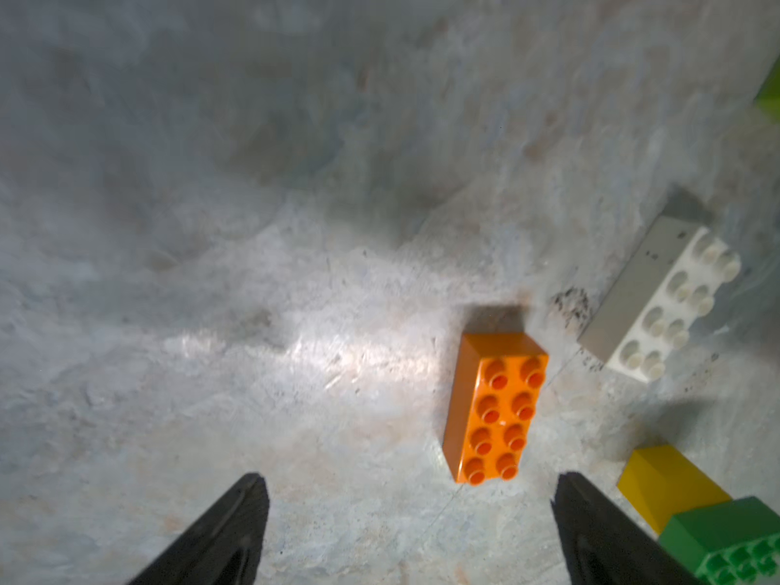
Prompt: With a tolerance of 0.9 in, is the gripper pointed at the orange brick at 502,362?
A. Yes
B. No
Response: B. No

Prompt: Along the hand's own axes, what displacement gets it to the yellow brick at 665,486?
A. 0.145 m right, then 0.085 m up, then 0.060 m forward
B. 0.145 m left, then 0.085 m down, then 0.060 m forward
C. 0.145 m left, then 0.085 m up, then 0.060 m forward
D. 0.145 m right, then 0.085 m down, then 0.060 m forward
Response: D. 0.145 m right, then 0.085 m down, then 0.060 m forward

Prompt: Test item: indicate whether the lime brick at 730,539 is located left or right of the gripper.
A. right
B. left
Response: A. right

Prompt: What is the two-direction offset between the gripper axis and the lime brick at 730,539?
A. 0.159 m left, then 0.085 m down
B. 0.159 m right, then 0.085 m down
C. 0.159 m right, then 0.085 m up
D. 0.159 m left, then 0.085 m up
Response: B. 0.159 m right, then 0.085 m down

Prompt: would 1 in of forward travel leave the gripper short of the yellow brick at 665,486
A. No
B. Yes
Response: B. Yes

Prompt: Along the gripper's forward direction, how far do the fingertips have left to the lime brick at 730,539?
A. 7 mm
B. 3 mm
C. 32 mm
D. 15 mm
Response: C. 32 mm

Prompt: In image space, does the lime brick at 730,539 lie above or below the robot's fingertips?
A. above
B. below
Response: B. below

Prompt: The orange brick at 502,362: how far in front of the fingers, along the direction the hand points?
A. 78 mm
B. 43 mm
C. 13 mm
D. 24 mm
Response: B. 43 mm

